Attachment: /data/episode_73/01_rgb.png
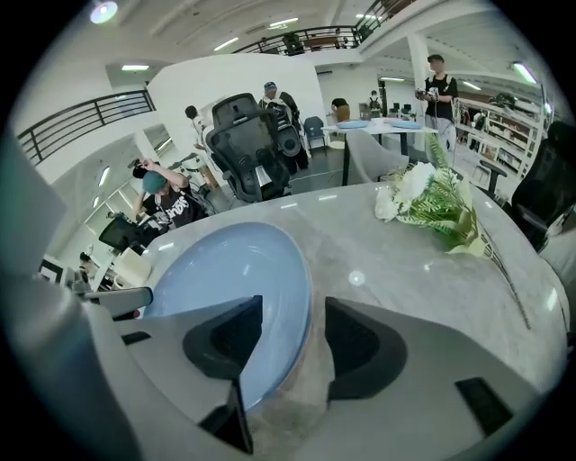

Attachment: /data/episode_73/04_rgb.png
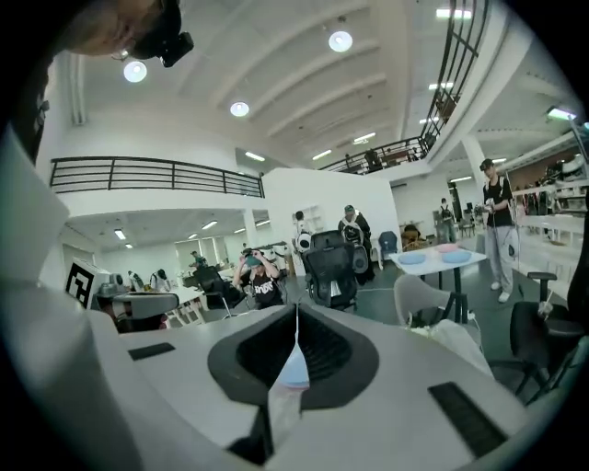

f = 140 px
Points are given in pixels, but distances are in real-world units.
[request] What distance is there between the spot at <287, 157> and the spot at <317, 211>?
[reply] around 169.5 in
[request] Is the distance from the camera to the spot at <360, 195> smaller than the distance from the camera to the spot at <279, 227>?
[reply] yes
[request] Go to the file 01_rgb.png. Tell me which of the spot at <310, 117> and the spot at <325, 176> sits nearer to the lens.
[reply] the spot at <325, 176>
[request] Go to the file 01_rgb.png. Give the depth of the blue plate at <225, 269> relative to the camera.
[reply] around 6.8 in
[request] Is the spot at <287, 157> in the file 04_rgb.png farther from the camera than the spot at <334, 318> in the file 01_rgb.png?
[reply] yes
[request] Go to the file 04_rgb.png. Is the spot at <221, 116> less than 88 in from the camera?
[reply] no
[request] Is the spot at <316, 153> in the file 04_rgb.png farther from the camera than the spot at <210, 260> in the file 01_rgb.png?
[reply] yes
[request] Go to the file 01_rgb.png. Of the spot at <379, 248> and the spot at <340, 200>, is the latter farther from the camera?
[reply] yes
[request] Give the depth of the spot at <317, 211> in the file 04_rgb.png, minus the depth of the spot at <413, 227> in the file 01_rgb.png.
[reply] 147.1 in
